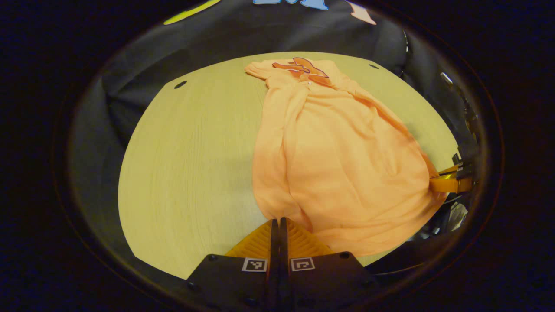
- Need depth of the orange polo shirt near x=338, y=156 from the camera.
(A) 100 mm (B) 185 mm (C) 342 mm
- B
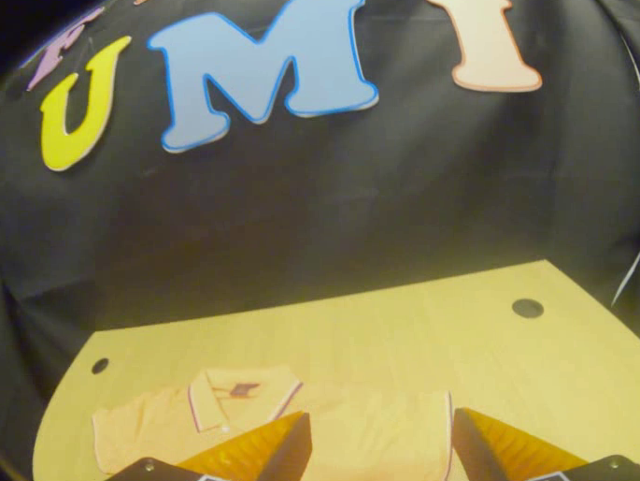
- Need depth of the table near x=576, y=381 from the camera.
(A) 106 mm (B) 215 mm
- B
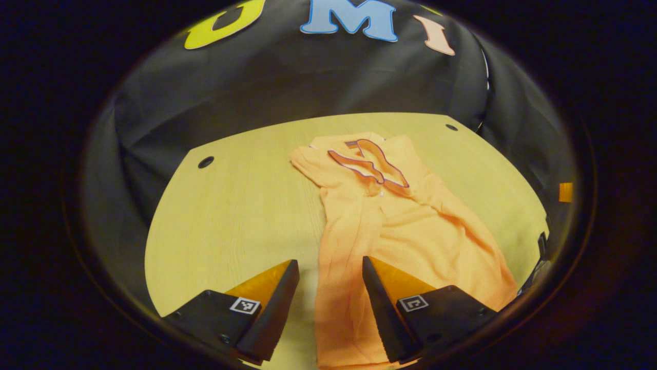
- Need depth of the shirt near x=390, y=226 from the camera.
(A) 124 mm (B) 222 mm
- B
